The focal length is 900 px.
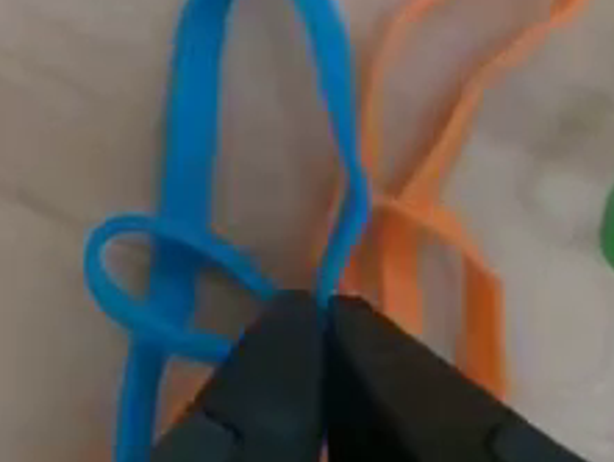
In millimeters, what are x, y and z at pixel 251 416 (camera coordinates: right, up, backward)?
(-5, -15, -74)

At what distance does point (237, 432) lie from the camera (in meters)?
0.07

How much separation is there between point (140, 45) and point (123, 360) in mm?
42

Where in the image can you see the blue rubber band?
(234, 115)

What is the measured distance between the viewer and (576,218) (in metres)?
0.14

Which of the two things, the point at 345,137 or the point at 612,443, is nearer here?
the point at 345,137

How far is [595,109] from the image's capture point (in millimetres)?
133

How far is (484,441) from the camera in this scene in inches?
2.83

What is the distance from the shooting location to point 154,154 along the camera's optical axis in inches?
4.74

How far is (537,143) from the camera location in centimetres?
13.2

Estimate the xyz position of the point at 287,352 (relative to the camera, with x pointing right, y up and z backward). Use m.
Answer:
(-0.002, -0.011, -0.088)

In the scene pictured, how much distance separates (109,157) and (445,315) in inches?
2.07

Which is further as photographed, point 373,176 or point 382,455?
point 373,176

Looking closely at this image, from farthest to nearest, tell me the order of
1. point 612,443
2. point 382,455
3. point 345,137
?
point 612,443 → point 345,137 → point 382,455

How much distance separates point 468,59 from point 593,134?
0.072 ft

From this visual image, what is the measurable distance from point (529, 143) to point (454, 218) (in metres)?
0.01

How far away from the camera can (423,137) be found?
128mm

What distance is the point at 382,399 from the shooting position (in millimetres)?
80
